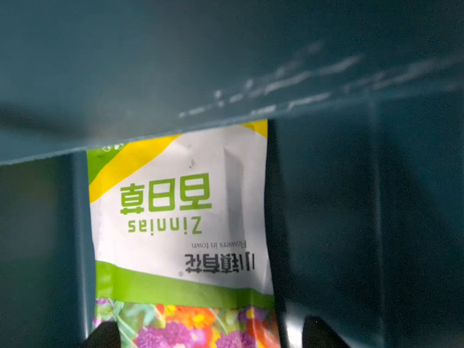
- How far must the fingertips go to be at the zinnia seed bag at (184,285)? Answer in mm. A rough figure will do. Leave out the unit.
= 39
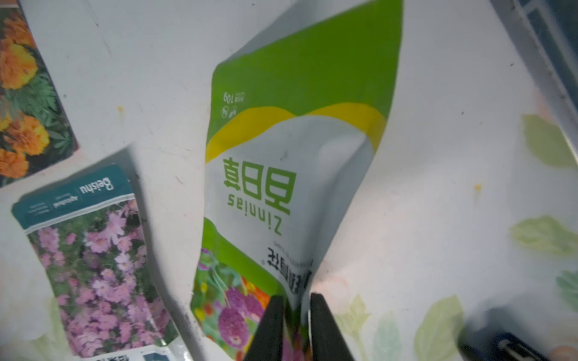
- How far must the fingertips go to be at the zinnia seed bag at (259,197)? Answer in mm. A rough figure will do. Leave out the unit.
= 51
